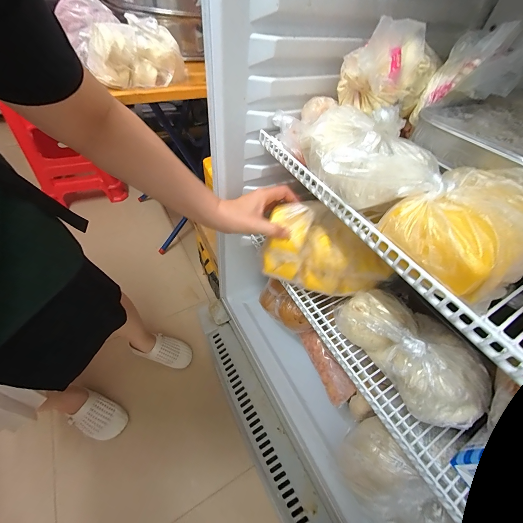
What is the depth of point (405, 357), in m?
0.29
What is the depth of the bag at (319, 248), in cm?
38.6
